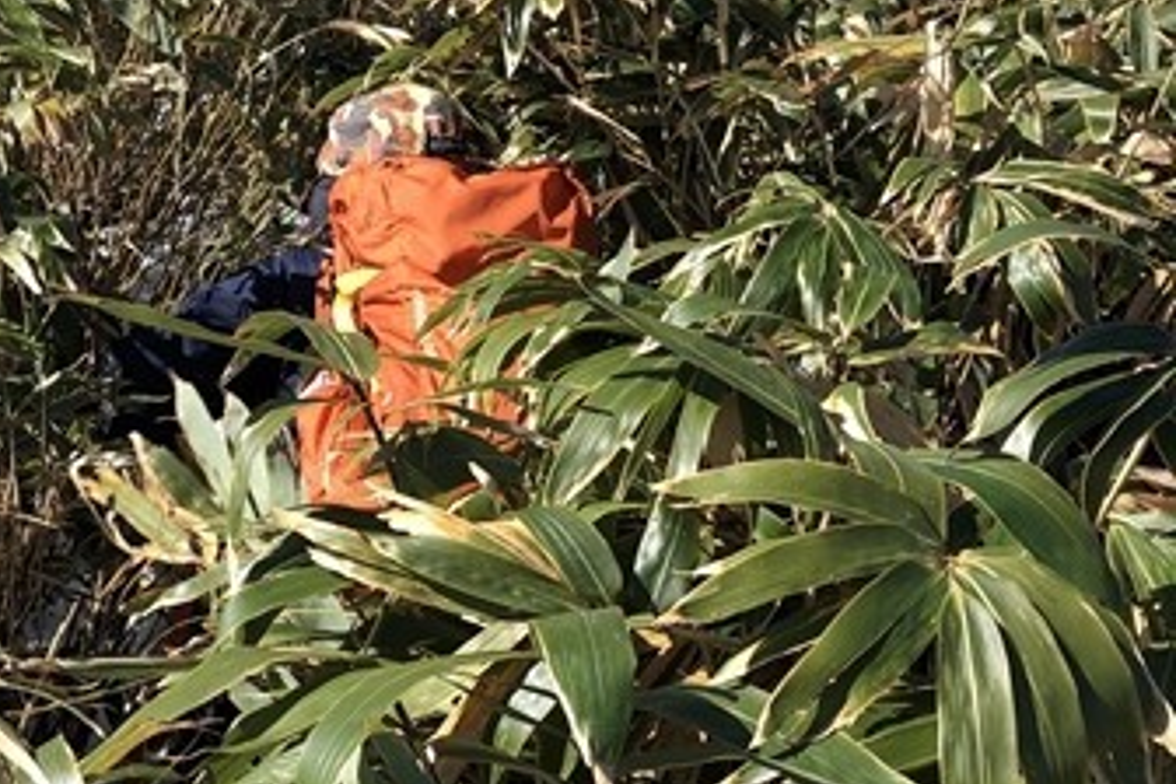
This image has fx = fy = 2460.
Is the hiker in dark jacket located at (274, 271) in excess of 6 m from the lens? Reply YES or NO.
NO
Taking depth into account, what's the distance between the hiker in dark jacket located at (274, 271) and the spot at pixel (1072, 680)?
roughly 2.50 m
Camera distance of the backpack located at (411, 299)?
roughly 4.07 m
